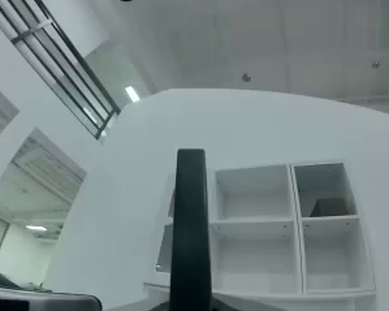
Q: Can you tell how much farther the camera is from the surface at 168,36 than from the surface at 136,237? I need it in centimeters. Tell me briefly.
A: Around 216cm, I think.
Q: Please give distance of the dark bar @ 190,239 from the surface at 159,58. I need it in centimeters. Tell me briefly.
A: Around 429cm, point to point.
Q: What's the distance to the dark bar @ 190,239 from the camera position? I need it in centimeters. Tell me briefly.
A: I'd say 8cm.
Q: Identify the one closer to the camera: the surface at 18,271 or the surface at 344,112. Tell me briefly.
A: That would be the surface at 344,112.
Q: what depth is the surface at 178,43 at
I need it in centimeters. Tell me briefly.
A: The depth is 357cm.
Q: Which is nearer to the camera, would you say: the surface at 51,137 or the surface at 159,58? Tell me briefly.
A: The surface at 51,137, it seems.
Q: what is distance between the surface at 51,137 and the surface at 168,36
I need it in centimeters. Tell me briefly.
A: ~273cm
